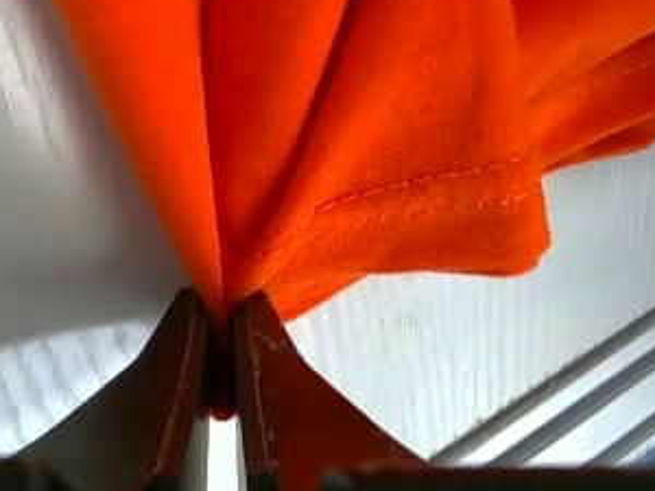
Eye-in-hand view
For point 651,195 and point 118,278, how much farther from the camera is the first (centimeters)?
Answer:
I'd say 9.8 centimetres.
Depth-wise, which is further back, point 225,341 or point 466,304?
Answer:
Point 466,304, by depth.
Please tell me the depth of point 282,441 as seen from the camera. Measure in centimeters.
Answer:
8.2 centimetres or so.
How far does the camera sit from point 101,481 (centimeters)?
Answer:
Looks like 6.9 centimetres.
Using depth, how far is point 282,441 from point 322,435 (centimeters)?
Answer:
Just about 0.4 centimetres.
